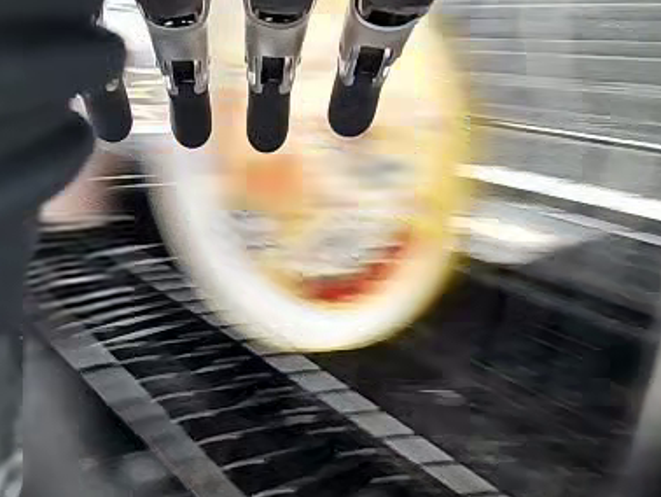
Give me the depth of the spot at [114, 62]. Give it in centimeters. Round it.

6

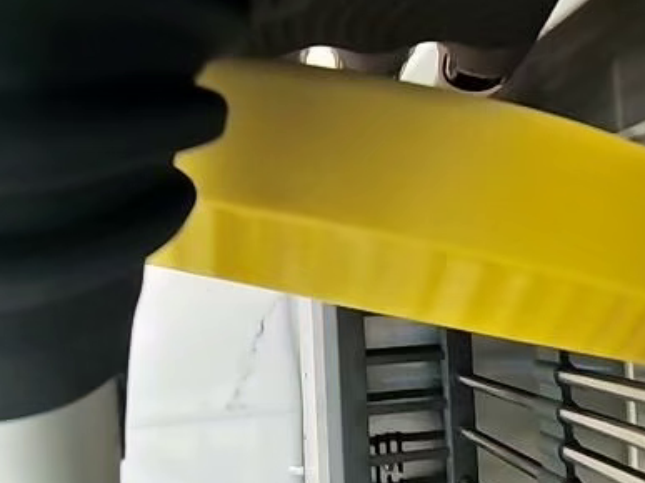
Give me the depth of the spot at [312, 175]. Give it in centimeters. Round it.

10

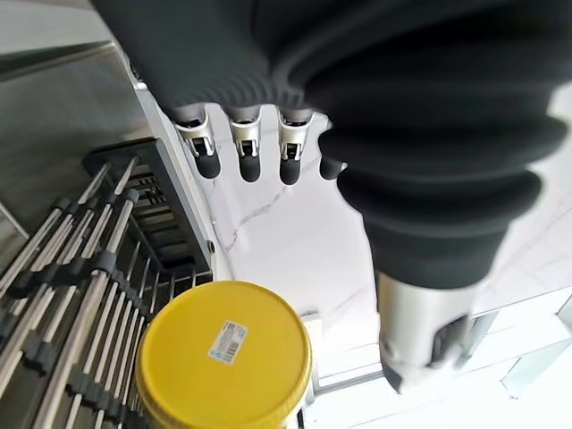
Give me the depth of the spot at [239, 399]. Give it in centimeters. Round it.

27

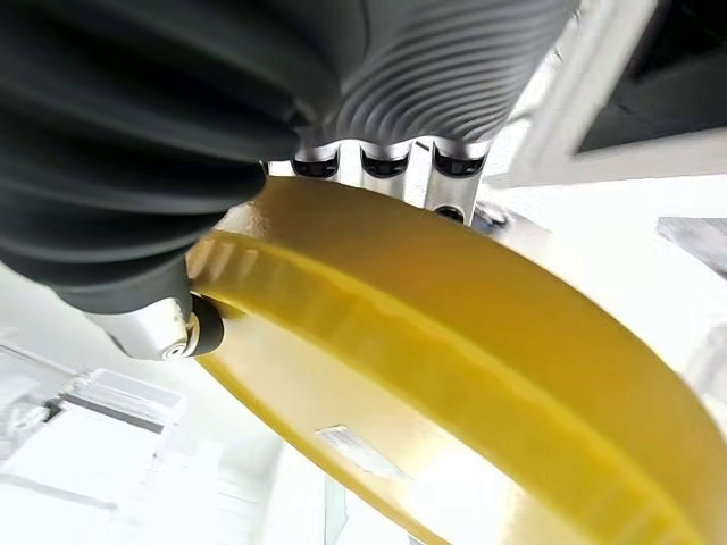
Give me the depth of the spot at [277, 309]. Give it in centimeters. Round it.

9

